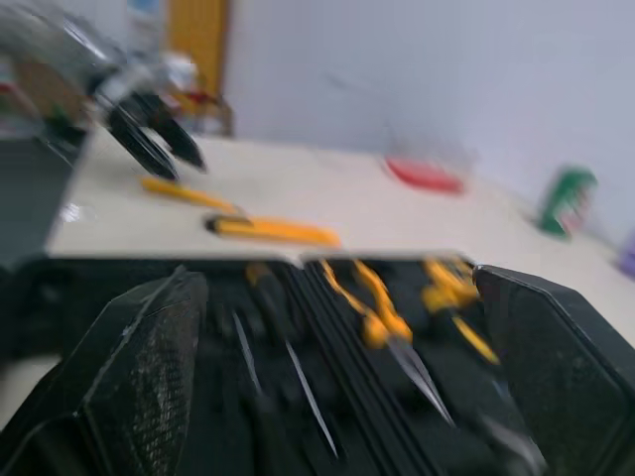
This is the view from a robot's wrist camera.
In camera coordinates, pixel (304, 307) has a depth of twenty-eight centimetres.
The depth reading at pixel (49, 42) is thirty-nine centimetres.
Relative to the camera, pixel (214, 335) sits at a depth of twenty-five centimetres.
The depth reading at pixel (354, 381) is twenty-two centimetres.
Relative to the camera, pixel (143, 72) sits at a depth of forty centimetres.
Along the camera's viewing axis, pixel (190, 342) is nine centimetres out.
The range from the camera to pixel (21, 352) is twenty-one centimetres.
